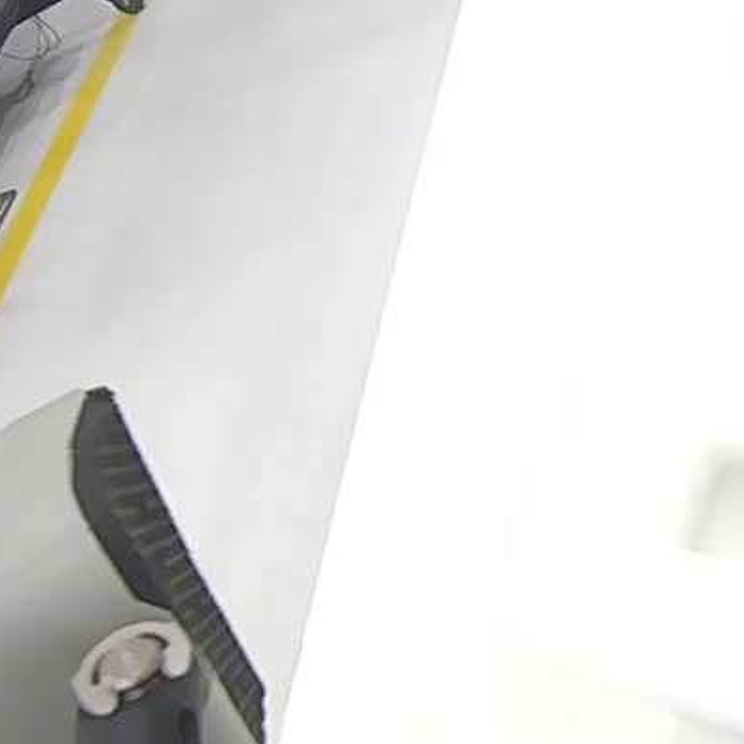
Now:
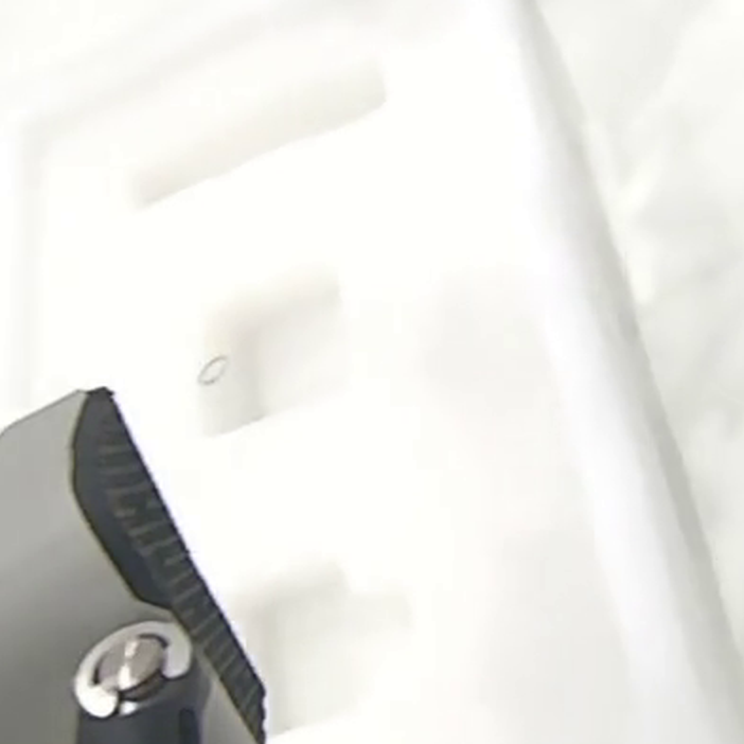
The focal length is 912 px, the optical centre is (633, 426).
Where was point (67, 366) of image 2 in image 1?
[645, 169]
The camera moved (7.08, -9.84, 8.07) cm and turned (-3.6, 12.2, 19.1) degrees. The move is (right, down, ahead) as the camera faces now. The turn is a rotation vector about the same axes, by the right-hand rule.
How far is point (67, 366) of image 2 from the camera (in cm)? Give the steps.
Match in image 1: (645, 169)
Lens distortion: too large to triangulate
Depth ≈ 29.6 cm
